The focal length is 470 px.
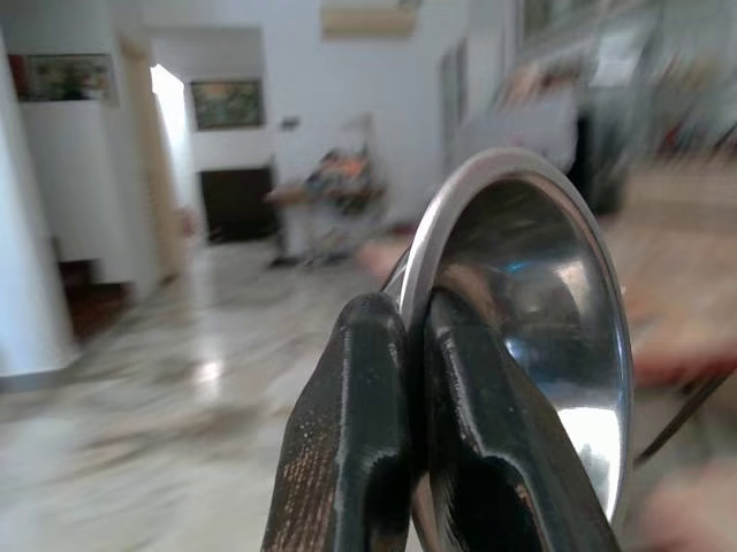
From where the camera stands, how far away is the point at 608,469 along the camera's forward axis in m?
0.149

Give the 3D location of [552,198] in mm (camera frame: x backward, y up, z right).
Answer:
(-135, 22, 52)

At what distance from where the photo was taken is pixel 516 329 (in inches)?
6.27

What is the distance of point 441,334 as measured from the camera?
7.4 centimetres

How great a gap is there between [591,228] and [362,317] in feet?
0.336

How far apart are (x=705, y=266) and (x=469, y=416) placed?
1053 millimetres

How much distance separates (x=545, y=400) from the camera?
6.6cm

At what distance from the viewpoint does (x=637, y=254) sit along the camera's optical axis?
919mm

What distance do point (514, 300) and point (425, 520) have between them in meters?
0.092

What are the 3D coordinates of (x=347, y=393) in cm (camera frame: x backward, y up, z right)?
(-6.2, -1.6, -0.3)

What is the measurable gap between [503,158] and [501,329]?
68 millimetres

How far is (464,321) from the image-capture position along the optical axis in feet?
0.249

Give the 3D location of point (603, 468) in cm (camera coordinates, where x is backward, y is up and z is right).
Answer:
(-15.0, -6.2, 7.4)

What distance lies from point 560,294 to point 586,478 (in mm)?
104

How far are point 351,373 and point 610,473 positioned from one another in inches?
4.94

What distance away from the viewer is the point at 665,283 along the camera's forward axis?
85.8cm

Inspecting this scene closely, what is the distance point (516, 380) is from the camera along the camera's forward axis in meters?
0.066

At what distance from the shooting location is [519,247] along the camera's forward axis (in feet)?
0.491
